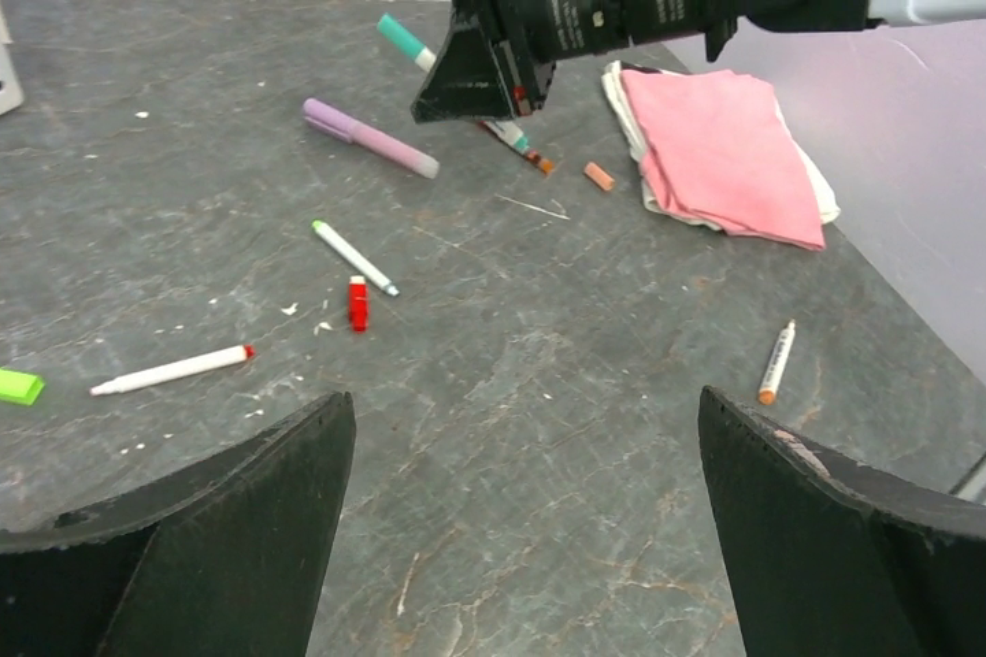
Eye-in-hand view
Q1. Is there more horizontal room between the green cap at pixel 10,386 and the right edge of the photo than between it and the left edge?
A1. yes

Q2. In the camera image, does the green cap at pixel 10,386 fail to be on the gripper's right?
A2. yes

